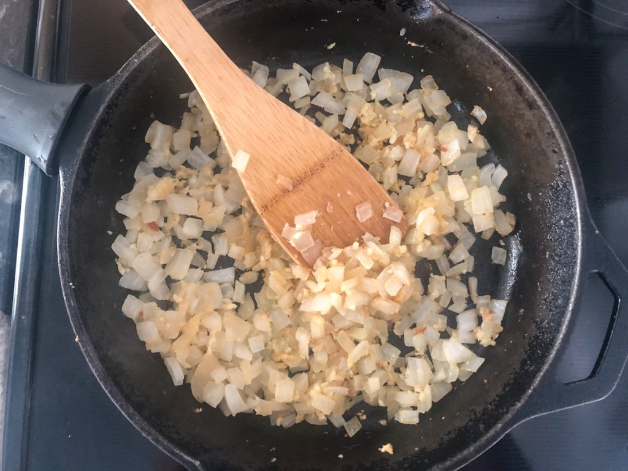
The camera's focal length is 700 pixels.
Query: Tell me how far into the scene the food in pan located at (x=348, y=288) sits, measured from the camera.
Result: Around 33.5 cm
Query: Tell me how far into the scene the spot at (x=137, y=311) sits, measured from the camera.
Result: Around 34.8 cm
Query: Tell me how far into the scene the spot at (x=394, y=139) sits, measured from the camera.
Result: Around 36.7 cm
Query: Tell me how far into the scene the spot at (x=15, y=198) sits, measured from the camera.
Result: Around 36.4 cm
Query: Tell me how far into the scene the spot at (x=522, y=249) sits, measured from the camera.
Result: Around 37.1 cm
